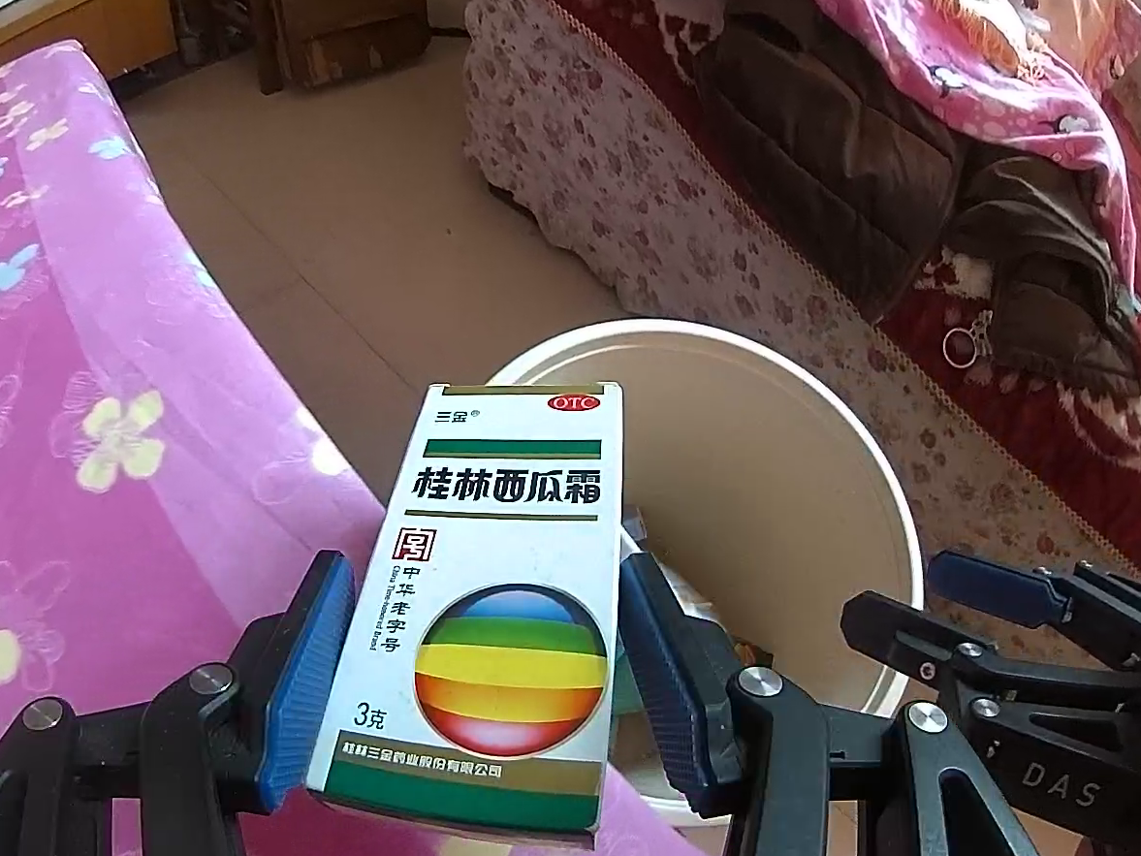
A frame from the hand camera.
Which has the narrower real-world width, the rainbow circle or the box at (468, 712)?
the rainbow circle

Going by the image alone, is the rainbow circle on the right or the left of the white bin at (753, 475)?
left

Compared with the white bin at (753, 475), which side is the box at (468, 712) on in the image, left or right?
left

If the white bin at (753, 475) stays put, does the box at (468, 712) need a nudge closer to the camera or farther from the camera to meet it?
farther

Relative to the white bin at (753, 475), is the rainbow circle farther from or closer to the camera?
closer

To get to the white bin at (753, 475), what vertical direction in the photo does the box at (468, 712) need to move in?
up

